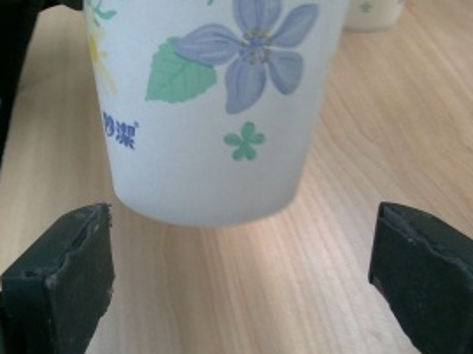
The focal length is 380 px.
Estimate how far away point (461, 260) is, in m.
0.069
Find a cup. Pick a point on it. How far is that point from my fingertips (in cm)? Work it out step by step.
Where the fingertips would meet: at (241, 228), depth ≈ 11.2 cm
Cup: at (212, 62), depth ≈ 6.9 cm
Ahead = object depth - fingertip depth = 6.9 - 11.2 = -4.3 cm
Right of the fingertips ≈ -0.9 cm
Down from the fingertips ≈ -3.3 cm
Distance = √(ahead² + right² + down²) = √((-4.3)² + (-0.9)² + (-3.3)²) = 5.5 cm
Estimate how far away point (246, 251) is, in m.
0.211
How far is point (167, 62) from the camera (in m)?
0.070
